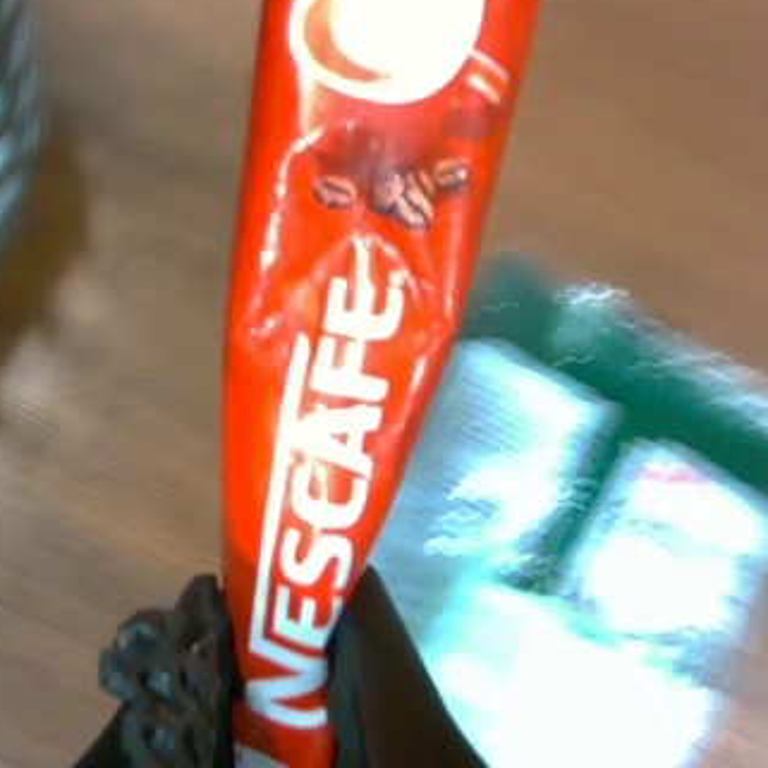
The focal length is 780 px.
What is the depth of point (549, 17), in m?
0.32
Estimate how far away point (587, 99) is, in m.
0.32
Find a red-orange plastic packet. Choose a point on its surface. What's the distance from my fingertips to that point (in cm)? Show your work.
Where the fingertips would meet: pixel (284, 614), depth ≈ 9.5 cm
Red-orange plastic packet: pixel (441, 63), depth ≈ 6.8 cm
Forward = object depth − fingertip depth = 6.8 − 9.5 = -2.7 cm
Right of the fingertips ≈ 1.4 cm
Down from the fingertips ≈ -5.8 cm
Distance = √(forward² + right² + down²) = √((-2.7)² + 1.4² + (-5.8)²) = 6.5 cm
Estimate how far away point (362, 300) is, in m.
0.07
